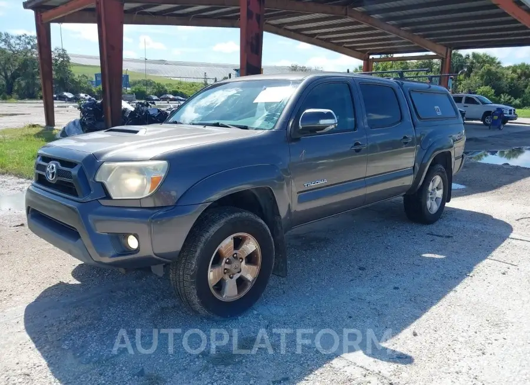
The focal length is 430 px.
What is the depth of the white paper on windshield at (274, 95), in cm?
391.6
